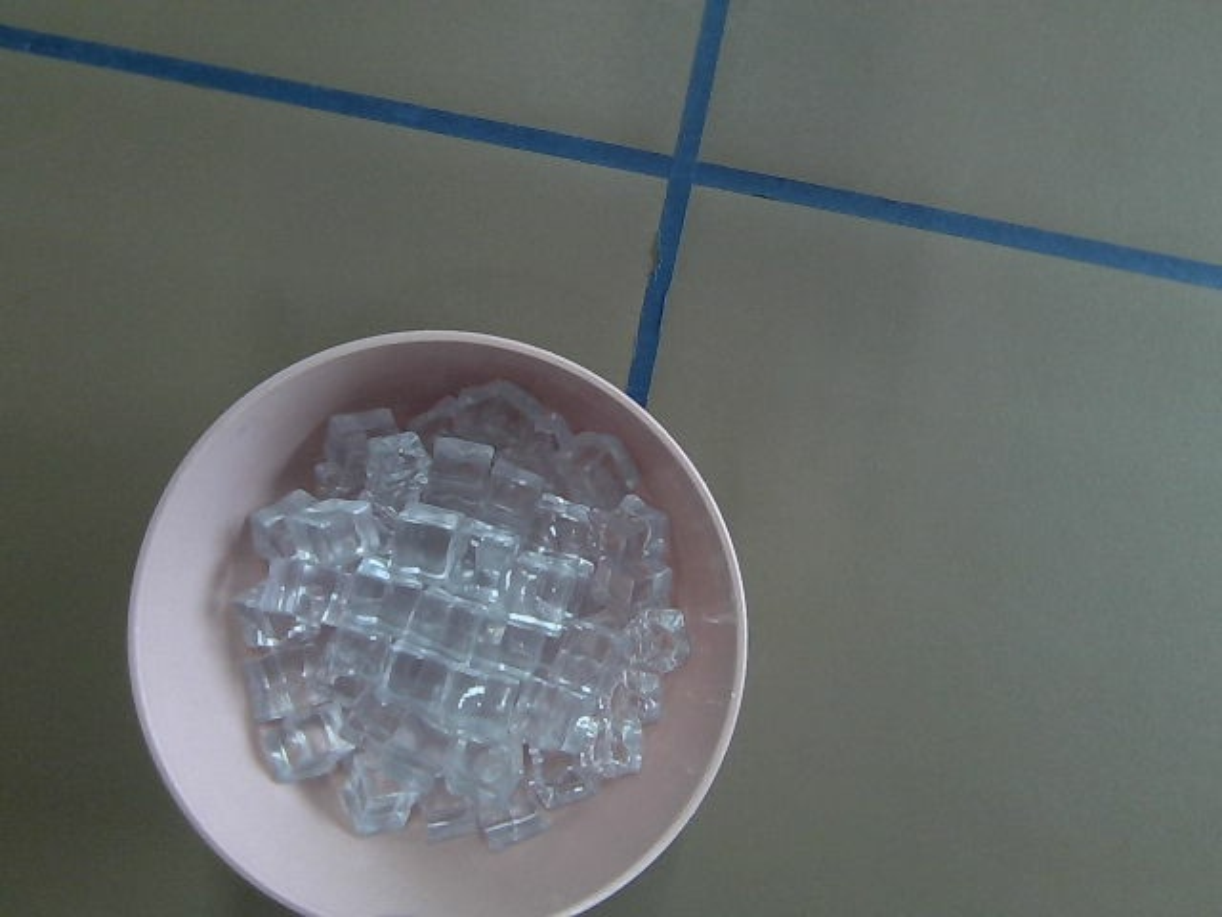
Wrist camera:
Prompt: Without touching the camera, which way should the ice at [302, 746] be moved sideways so that it's centred horizontally in the frame?
Response: right

Prompt: So the gripper opens to 0.06 meters. Is the ice narrow enough for it? True or false?
Response: True.

